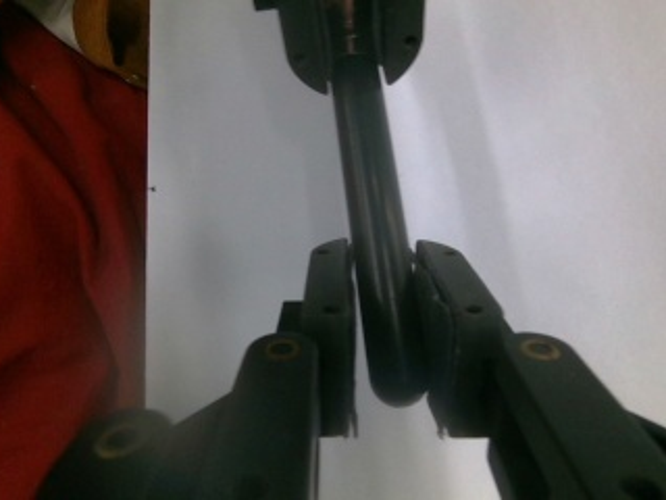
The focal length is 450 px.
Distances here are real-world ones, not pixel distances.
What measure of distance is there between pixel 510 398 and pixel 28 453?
223mm

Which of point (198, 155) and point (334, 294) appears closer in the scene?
point (334, 294)

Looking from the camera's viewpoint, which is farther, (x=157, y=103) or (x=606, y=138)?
(x=157, y=103)

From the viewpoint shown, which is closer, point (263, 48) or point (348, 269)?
point (348, 269)

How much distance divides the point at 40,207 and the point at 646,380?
0.799 ft

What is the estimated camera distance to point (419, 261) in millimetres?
91

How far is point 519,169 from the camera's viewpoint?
0.504 ft

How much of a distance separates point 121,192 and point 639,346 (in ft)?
0.715

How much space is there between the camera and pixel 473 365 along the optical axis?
6.9 cm

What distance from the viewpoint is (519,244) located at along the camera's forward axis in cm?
15.0

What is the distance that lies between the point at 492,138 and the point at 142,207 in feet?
0.528

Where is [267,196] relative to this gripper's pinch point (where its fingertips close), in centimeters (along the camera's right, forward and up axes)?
(-3.5, 5.1, 2.5)

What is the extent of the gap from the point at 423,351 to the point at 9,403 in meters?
0.199

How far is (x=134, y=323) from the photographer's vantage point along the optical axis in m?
0.206

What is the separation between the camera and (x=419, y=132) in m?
0.160

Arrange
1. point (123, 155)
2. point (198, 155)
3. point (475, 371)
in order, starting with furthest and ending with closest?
1. point (123, 155)
2. point (198, 155)
3. point (475, 371)

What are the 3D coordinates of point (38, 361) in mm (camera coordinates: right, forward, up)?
(-127, 197, -48)

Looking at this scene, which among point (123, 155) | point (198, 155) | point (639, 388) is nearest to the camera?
point (639, 388)

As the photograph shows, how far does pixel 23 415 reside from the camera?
0.200 metres

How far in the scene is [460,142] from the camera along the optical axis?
0.157 metres

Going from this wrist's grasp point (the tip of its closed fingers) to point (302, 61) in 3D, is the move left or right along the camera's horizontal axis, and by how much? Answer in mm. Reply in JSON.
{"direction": "left", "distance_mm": 17}

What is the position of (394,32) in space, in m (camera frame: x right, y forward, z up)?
(0.012, 0.086, 0.042)

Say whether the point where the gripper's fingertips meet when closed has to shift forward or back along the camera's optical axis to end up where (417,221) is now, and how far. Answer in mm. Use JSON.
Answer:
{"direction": "forward", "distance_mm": 43}

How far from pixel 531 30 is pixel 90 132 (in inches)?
7.78

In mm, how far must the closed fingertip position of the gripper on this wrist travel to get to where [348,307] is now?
39

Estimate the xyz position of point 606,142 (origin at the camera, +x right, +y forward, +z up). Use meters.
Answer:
(0.093, 0.151, 0.037)

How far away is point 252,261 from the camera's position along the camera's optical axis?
161 mm
